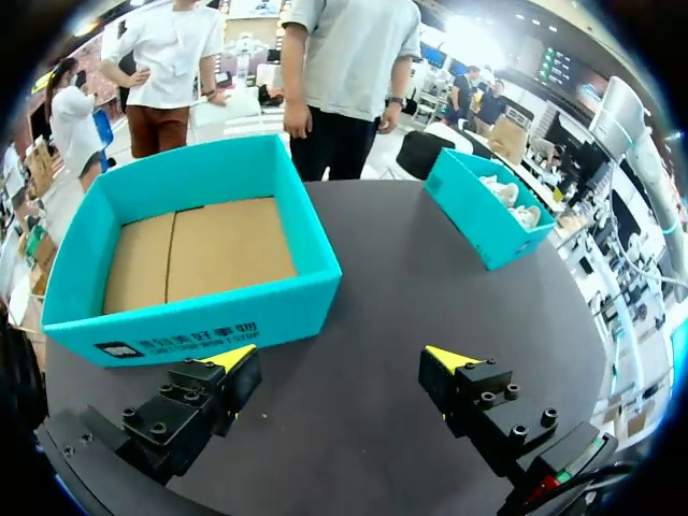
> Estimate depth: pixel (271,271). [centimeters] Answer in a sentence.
The range from the camera to pixel (271,271) is 33.1 centimetres.
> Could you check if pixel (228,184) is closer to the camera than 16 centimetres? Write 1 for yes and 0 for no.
0
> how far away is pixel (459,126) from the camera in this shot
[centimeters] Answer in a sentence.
The image puts pixel (459,126) at a depth of 219.1 centimetres.
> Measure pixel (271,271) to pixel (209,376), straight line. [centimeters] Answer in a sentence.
The distance of pixel (271,271) from pixel (209,376) is about 27.5 centimetres.
